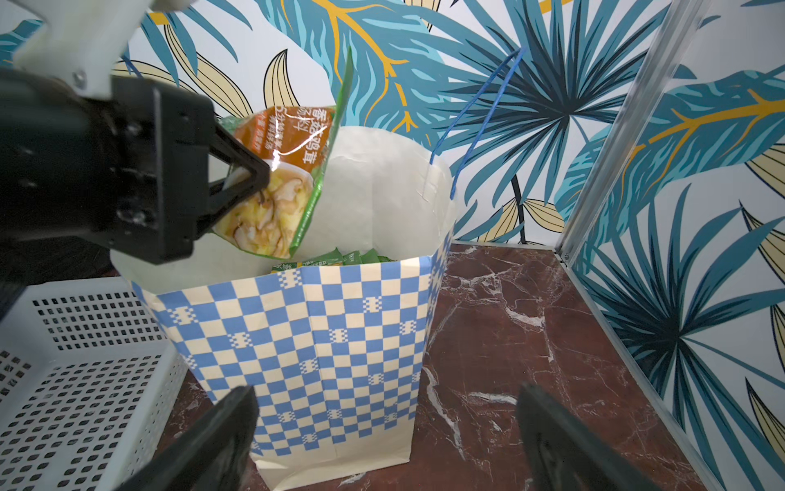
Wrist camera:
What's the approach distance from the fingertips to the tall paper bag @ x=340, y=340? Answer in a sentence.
In the pointing direction, the distance still to close between the jaws and the tall paper bag @ x=340, y=340 is 7.6 centimetres.
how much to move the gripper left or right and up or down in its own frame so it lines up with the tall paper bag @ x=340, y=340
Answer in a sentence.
To line the gripper up with the tall paper bag @ x=340, y=340 in its own frame, it should move 3.2 centimetres left and 5.1 centimetres down.
